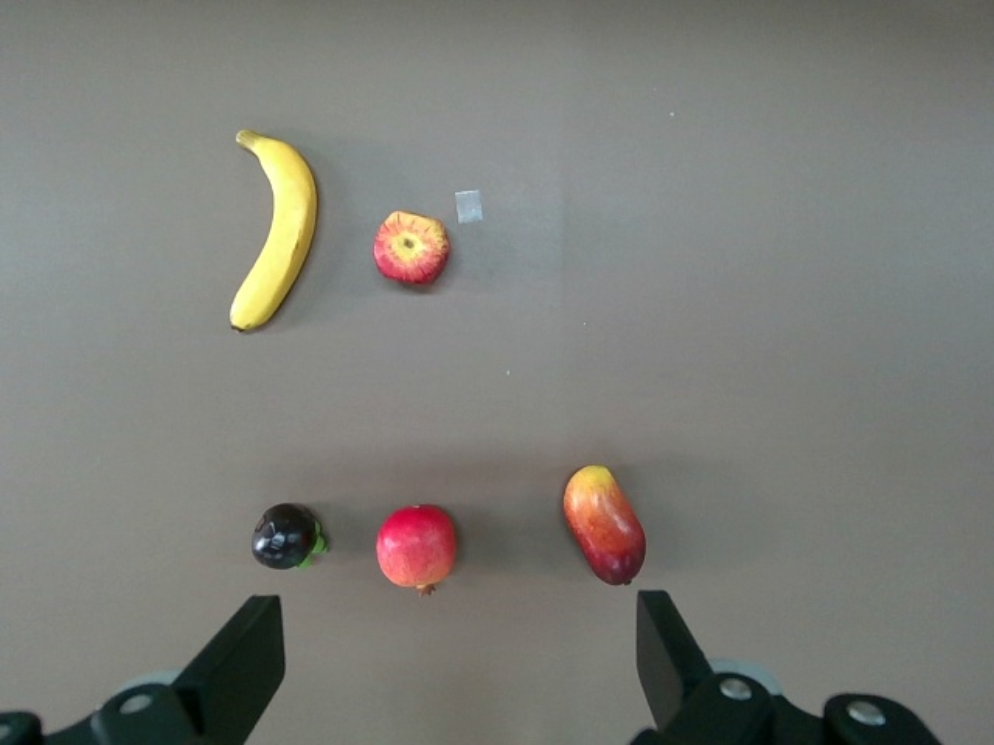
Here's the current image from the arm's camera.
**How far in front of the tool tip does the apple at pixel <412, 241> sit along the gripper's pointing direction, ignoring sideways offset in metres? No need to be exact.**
~0.39 m

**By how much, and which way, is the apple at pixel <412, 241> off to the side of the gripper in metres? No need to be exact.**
0.07 m to the left

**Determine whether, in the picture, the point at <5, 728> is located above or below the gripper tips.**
below

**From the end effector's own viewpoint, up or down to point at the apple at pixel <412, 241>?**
up

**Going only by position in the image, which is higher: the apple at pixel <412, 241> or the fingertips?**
the apple at pixel <412, 241>

